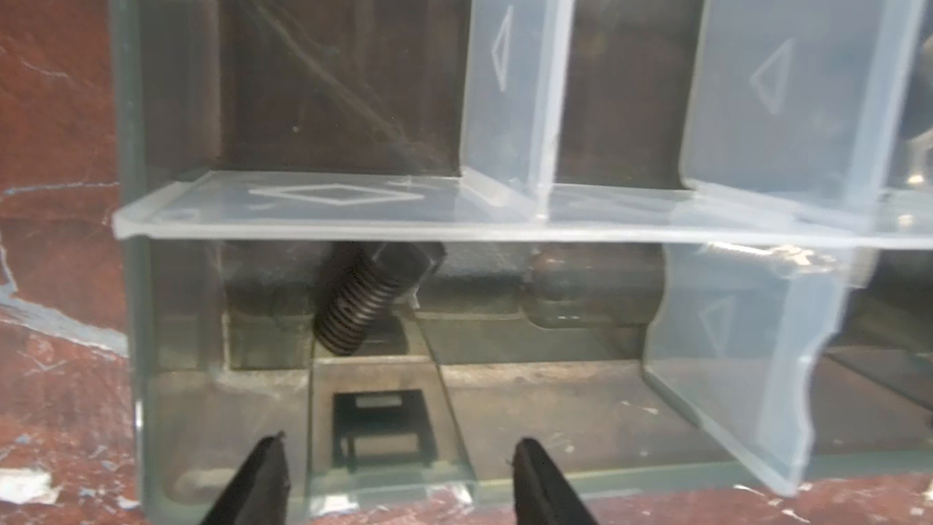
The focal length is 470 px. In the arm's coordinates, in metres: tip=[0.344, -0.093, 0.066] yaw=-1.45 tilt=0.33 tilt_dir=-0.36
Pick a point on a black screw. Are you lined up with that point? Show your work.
Black screw: at (362, 302)
Spot straight below the gripper: (374, 340)
Offset right in the picture: about -0.005 m
Offset up in the picture: about 0.019 m
Picture right, in the arm's axes = (cos(yaw), sin(yaw)) = (cos(-1.45), sin(-1.45)) = (0.121, -0.993)
Picture up, in the arm's axes = (-sin(yaw), cos(yaw)) = (0.993, 0.121)
Move = offset right * picture right + offset up * picture up = -0.005 * (0.121, -0.993) + 0.019 * (0.993, 0.121) = (0.018, 0.007) m
New position = tip + move = (0.344, -0.093) + (0.018, 0.007) = (0.362, -0.086) m
Distance to move = sqrt(0.018^2 + 0.007^2) = 0.019 m
Lined up (within 0.02 m)? 0.019 < 0.02, so yes
